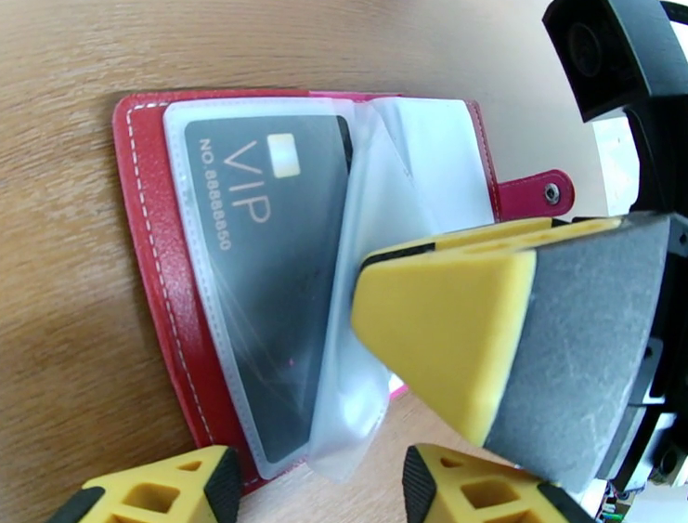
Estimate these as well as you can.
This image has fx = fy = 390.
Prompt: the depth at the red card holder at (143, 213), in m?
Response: The depth is 0.074 m.

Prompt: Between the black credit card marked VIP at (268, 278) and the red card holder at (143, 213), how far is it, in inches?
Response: Around 1.3 in.

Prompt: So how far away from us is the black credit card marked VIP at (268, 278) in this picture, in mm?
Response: Roughly 94 mm.

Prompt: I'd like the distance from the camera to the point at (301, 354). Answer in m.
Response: Maybe 0.100 m.

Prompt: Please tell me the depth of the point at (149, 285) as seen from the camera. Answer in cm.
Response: 7.5 cm, roughly.

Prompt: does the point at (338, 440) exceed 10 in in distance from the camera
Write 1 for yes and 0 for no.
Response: 0

